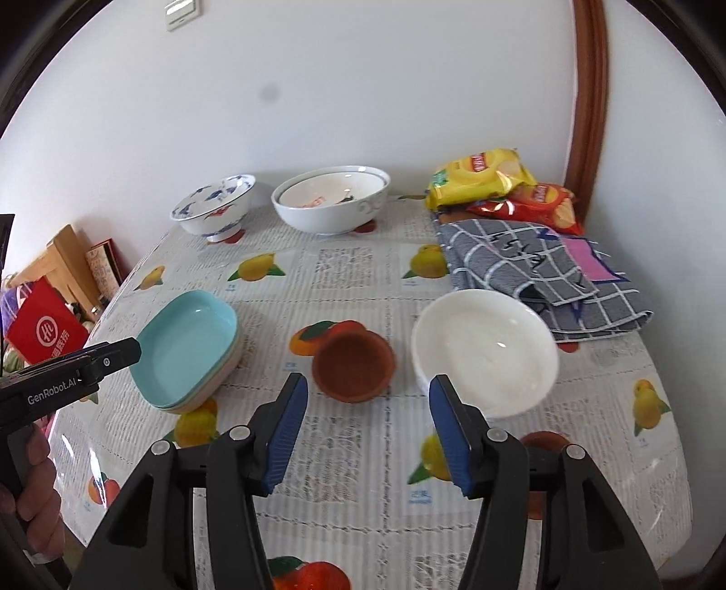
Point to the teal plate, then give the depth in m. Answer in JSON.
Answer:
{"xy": [188, 344], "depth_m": 0.282}

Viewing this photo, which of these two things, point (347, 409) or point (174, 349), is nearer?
point (347, 409)

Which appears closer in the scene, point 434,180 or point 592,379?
point 592,379

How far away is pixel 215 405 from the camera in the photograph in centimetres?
24.1

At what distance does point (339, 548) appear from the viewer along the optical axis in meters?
0.151

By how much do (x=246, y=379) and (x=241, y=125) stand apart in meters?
0.496

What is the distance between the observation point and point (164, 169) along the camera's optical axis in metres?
0.472

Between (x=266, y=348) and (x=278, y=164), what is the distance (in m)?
0.409

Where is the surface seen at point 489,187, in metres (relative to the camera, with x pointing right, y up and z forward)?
(0.187, 0.190, 0.375)

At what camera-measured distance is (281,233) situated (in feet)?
1.491

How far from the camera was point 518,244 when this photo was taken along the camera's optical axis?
32.0cm

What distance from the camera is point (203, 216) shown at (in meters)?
0.383

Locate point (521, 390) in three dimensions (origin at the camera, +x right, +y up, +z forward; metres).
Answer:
(0.125, -0.067, 0.199)

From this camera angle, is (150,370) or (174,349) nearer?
(150,370)

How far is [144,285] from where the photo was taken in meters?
0.398

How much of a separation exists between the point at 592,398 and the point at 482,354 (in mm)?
139

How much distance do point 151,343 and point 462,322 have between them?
358mm

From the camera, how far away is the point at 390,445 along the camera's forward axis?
0.691ft
